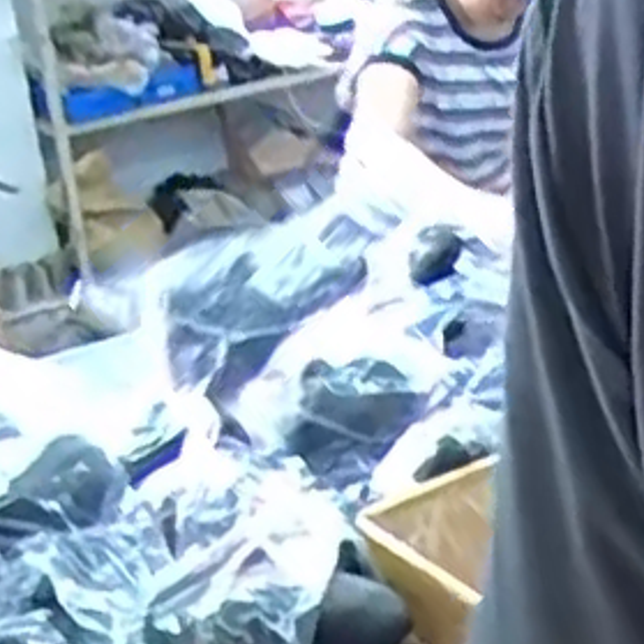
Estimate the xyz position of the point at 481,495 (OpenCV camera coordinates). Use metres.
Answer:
(0.137, 0.149, 1.145)

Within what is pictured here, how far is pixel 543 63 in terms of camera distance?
0.31 metres

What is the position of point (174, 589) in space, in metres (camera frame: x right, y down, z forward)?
(-0.117, 0.212, 1.065)

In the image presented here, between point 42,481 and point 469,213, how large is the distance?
1161 millimetres

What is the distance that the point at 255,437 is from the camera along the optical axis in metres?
1.44

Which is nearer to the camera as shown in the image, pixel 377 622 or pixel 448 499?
pixel 377 622

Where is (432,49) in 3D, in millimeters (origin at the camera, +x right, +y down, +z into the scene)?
(174, -427, 2038)

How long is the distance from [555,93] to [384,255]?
124.2 cm

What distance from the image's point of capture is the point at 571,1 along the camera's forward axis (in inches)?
11.95

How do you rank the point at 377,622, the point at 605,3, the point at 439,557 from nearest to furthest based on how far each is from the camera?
1. the point at 605,3
2. the point at 377,622
3. the point at 439,557

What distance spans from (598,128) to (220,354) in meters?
1.07

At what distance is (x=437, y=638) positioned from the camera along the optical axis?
998 millimetres

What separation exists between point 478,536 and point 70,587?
34.3 centimetres

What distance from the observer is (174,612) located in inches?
40.99

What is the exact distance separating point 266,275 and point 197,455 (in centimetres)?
22.6

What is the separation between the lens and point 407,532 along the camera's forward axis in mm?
1106

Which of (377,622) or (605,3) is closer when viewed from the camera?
(605,3)

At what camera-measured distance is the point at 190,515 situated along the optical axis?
1.21m

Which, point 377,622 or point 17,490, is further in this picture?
point 17,490

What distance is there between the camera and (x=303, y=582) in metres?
1.02

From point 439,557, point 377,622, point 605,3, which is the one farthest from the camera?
point 439,557

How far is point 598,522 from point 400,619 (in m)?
0.63

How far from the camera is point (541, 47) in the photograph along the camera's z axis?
315 millimetres
